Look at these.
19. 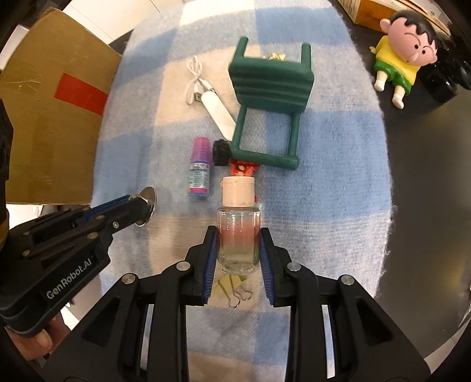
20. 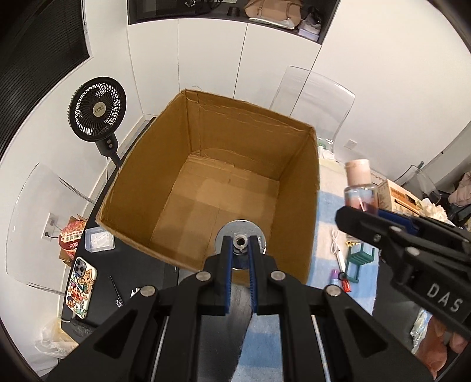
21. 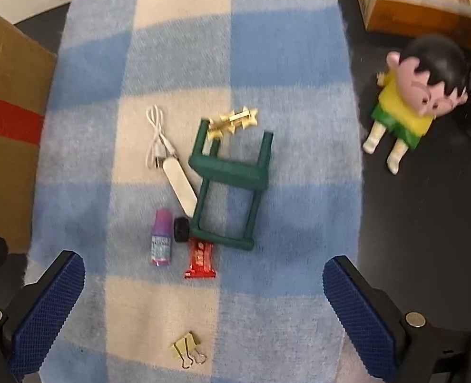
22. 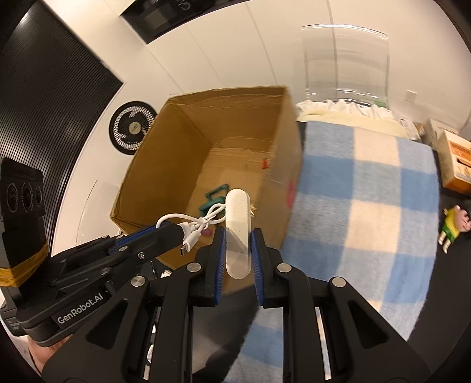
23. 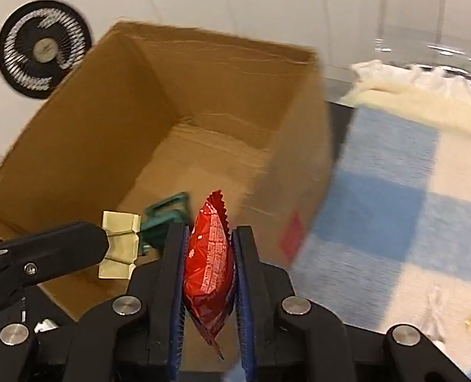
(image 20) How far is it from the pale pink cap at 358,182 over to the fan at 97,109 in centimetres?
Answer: About 68.4 cm, straight-line.
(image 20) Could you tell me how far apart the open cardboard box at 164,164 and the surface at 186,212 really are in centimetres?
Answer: My estimate is 12.6 cm.
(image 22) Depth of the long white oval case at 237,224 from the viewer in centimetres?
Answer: That's 12.5 cm.
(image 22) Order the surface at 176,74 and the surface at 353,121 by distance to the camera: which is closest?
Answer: the surface at 353,121
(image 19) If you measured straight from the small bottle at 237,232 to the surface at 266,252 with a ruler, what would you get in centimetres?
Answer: Roughly 2.4 cm in a straight line.
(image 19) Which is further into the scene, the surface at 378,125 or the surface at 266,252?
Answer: Farther: the surface at 378,125
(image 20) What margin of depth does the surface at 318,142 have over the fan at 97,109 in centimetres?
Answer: Something like 60.4 cm.
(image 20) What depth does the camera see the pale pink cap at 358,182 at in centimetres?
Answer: Somewhere near 11.0 cm.
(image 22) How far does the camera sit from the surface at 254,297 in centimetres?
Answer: Close to 33.4 cm.
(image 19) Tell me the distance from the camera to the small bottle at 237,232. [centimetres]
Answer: Depth: 10.8 cm.
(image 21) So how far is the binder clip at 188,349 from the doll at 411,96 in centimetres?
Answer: approx 31.8 cm
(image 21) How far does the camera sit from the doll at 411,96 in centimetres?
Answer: That's 20.4 cm.
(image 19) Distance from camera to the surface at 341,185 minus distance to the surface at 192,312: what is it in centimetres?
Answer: I'd say -2.6 cm.
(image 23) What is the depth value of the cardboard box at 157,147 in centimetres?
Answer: Around 56.2 cm.
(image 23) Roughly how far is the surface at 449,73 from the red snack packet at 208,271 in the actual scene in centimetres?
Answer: Best guess: 98.1 cm.
